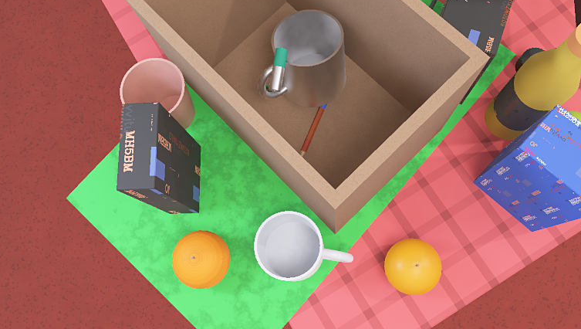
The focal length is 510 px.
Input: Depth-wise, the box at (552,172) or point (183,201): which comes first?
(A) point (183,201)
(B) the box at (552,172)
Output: B
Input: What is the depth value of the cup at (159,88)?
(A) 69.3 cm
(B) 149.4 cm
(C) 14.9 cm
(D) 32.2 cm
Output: A
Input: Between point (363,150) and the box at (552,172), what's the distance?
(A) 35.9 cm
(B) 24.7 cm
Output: B
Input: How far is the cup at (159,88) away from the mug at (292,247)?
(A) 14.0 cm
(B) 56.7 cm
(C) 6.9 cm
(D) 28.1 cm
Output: D
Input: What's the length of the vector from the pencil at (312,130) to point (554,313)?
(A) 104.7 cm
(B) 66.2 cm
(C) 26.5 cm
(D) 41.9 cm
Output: A
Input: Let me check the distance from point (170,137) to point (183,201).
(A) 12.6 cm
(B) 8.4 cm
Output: B
